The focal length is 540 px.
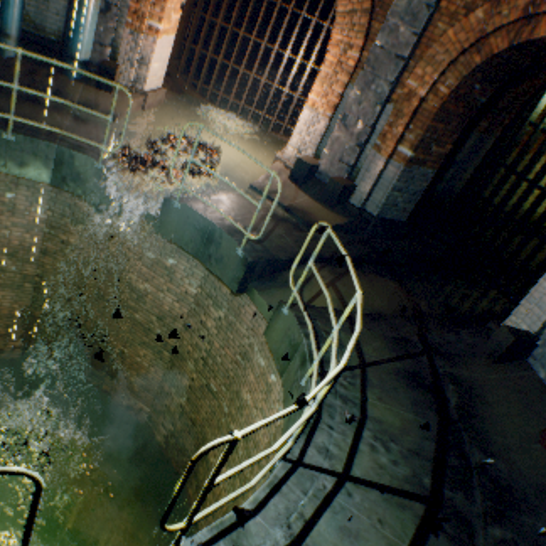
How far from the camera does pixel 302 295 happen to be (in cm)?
855

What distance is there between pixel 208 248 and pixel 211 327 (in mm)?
1452

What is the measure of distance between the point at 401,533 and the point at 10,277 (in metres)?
8.51

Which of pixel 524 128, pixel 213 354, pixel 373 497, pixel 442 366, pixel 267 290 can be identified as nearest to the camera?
pixel 373 497

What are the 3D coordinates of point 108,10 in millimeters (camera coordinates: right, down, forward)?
(-3219, -4913, 10865)

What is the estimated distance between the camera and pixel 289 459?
4.91 meters

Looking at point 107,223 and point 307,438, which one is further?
point 107,223

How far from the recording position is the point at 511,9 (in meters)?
9.01

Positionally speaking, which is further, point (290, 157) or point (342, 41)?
point (290, 157)

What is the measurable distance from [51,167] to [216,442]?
7244mm

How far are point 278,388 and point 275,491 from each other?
10.6 ft

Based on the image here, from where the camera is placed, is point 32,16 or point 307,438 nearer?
point 307,438

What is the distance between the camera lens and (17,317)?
34.6 feet

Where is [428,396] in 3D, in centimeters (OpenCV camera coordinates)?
(192, 160, 688)

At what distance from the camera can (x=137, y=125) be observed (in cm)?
1121

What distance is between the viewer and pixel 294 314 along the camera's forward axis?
7.25 meters

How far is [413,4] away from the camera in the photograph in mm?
9806

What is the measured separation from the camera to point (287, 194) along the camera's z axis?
35.1 ft

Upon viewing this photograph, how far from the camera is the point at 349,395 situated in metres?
6.20

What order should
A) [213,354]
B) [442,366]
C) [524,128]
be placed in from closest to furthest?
[442,366] < [213,354] < [524,128]

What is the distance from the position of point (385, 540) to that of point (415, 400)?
237 centimetres

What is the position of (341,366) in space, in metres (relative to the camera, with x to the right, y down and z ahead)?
(0.52, 0.77, 4.30)

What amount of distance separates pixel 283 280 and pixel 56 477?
8762 mm
